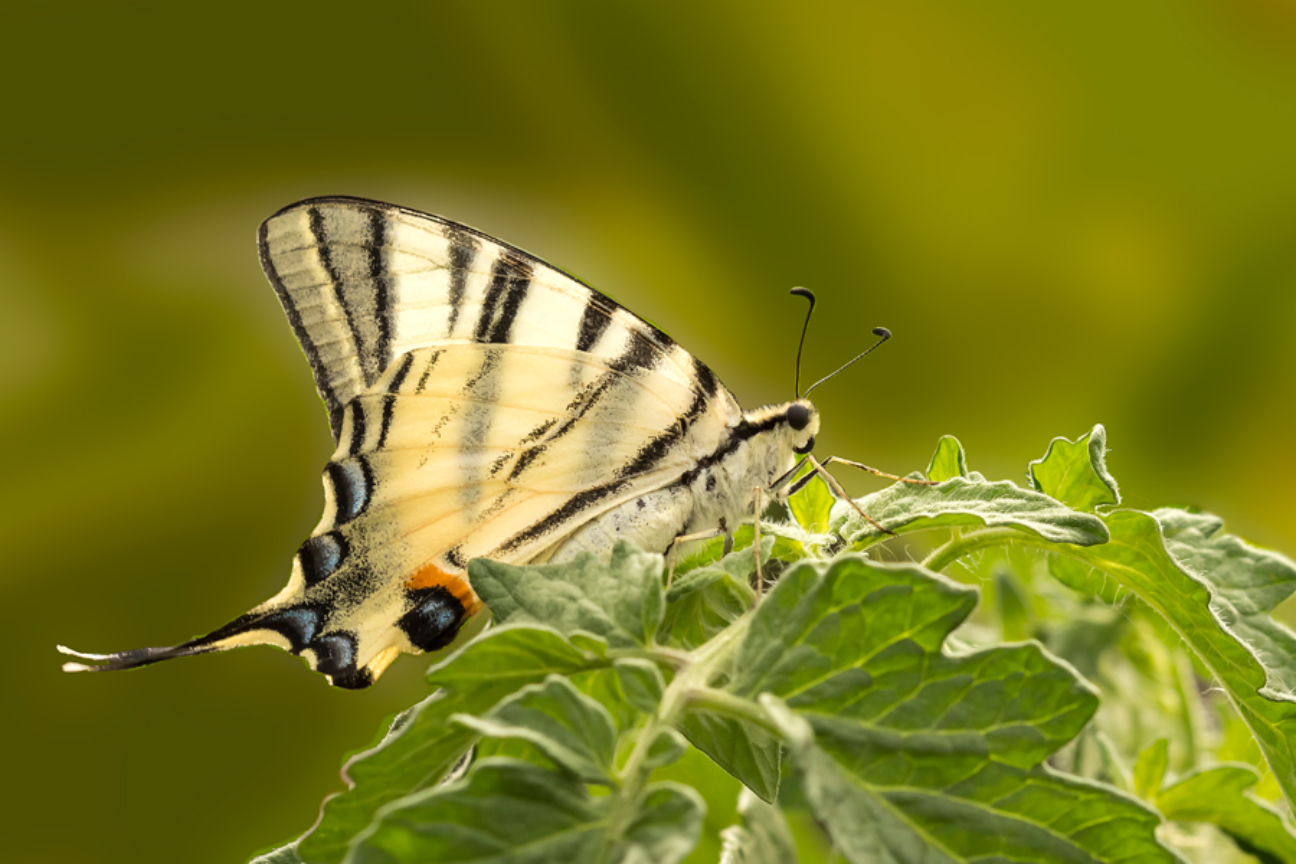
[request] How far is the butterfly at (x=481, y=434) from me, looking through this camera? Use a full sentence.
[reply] The photo places the butterfly at (x=481, y=434) at a depth of 10 cm.
